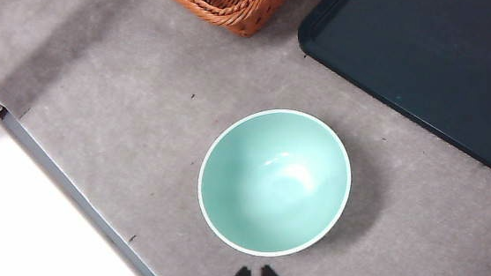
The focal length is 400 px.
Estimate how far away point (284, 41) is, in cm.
41.3
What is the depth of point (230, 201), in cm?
34.3
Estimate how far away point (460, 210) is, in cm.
31.6
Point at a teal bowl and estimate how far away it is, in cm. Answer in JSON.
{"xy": [274, 182], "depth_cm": 35.8}
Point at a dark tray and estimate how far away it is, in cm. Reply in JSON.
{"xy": [432, 62], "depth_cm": 36.0}
